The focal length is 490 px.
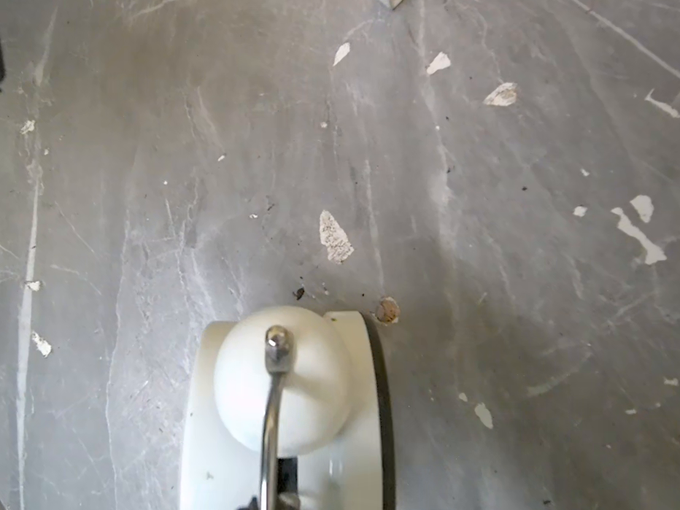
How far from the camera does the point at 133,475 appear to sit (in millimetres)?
205

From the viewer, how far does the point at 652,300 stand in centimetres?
20.4

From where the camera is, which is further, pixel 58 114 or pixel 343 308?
pixel 58 114

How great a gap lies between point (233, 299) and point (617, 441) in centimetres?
15.2

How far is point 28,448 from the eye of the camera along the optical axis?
0.690 feet

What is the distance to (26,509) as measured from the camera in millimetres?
206

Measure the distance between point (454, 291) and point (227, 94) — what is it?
0.13 metres

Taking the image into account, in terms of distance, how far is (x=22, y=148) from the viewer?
9.39 inches

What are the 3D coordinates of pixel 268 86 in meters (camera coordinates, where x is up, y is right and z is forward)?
(0.075, -0.035, 0.232)

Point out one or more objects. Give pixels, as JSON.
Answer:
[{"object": "bell clock", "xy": [314, 397]}]

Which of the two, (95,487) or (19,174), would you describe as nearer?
(95,487)

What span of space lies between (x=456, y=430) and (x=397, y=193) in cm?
9.1

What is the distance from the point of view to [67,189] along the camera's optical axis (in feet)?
0.76

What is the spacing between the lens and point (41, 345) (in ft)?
0.72

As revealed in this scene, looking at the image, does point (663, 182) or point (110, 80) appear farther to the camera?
point (110, 80)

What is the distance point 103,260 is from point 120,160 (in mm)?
48

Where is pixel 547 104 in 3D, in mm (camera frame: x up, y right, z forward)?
(58, 82, 220)

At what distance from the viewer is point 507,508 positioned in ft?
0.64
